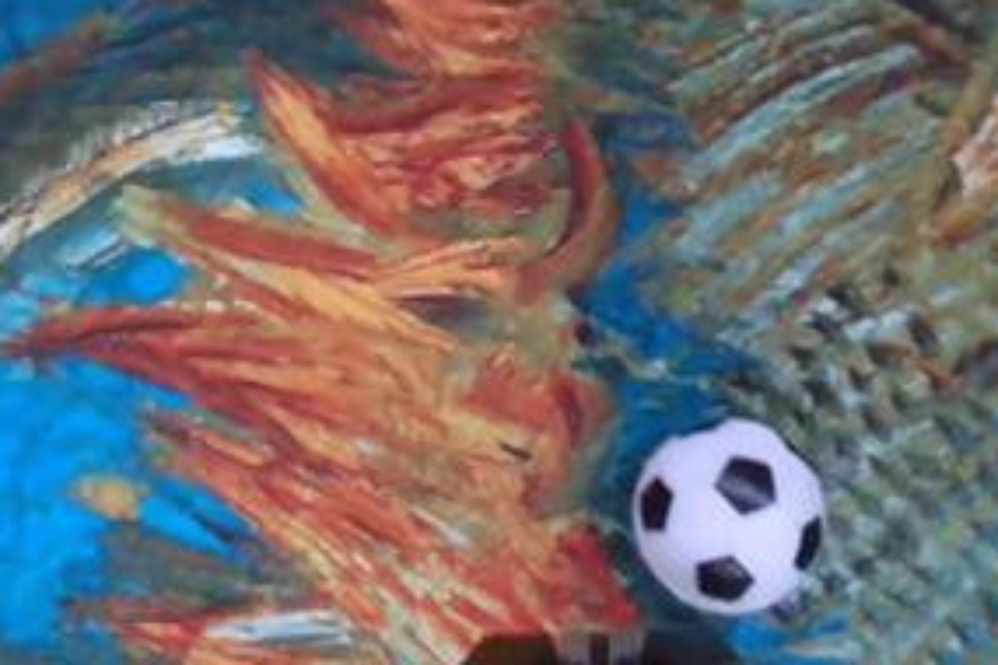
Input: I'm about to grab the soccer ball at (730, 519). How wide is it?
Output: 0.034 m
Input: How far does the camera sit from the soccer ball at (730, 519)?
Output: 0.276 m
